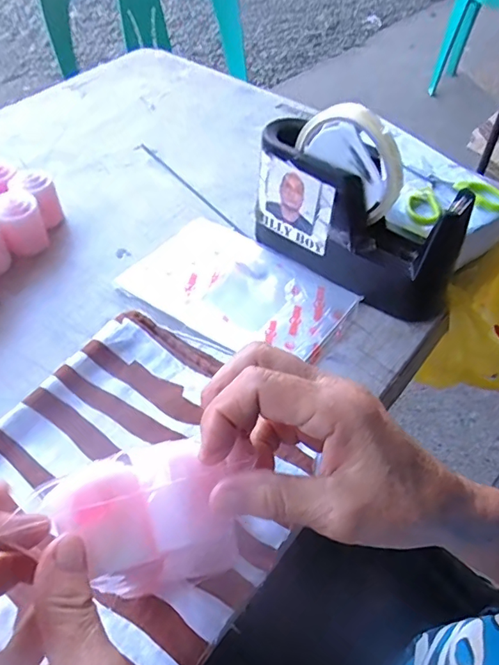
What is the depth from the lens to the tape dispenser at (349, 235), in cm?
38.4
